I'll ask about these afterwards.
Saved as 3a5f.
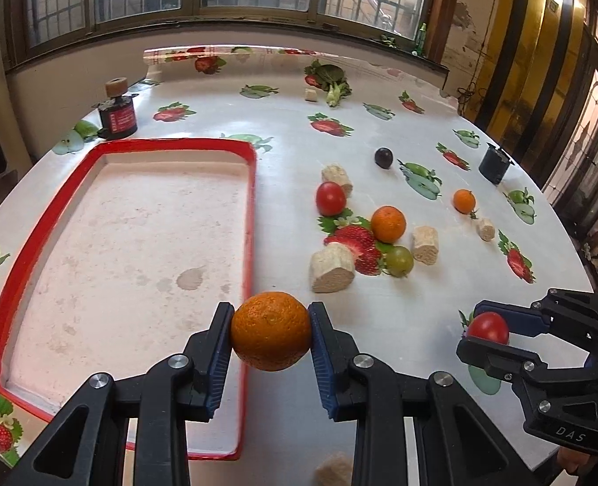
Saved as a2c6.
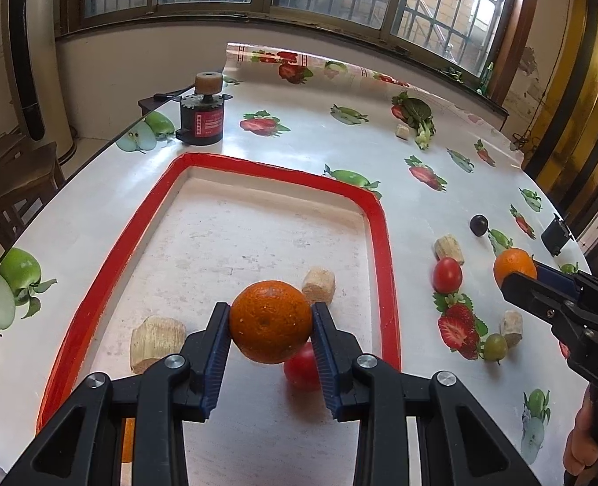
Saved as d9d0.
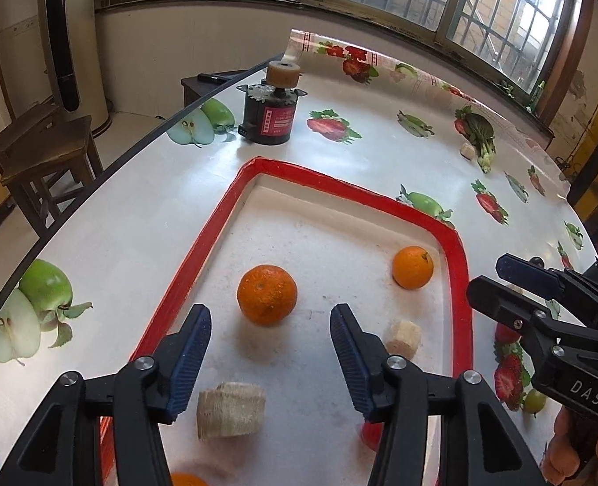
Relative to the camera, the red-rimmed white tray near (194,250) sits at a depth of 158 mm.
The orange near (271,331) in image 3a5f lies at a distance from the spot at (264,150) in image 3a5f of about 288 mm.
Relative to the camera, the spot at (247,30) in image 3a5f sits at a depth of 995 mm.
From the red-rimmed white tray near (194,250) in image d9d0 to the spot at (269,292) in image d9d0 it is 53 mm.
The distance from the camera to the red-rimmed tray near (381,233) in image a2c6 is 241 mm.
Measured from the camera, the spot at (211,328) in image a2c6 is 96 mm away.
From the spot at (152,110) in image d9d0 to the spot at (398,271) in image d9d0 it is 1904 mm.
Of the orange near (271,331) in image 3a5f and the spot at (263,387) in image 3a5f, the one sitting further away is the spot at (263,387) in image 3a5f.
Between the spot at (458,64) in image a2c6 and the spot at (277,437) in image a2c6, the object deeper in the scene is the spot at (458,64) in image a2c6.
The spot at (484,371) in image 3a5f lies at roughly 185 mm from the camera.
